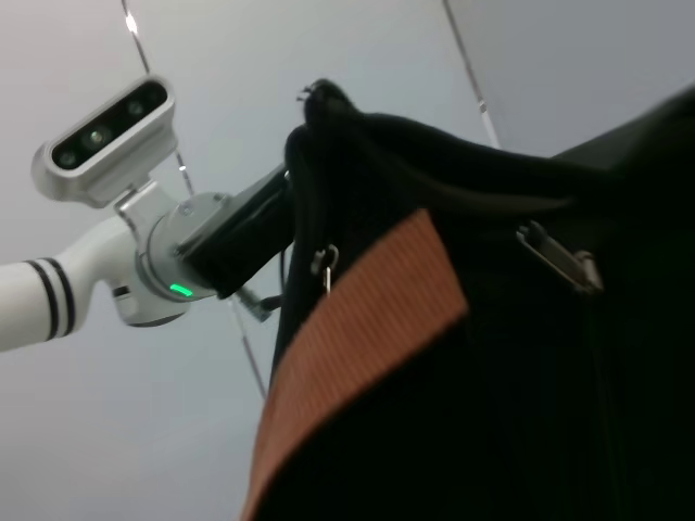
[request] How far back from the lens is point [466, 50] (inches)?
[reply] Point [466, 50] sits about 34.7 inches away.
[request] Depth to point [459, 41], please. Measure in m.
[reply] The camera is 0.883 metres from point [459, 41].
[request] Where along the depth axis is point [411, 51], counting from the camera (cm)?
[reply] Estimated at 86.4 centimetres.
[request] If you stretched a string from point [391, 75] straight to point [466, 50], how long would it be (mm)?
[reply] My estimate is 113 millimetres.
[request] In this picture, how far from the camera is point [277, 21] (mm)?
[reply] Roughly 816 millimetres.
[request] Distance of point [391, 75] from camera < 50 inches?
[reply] yes
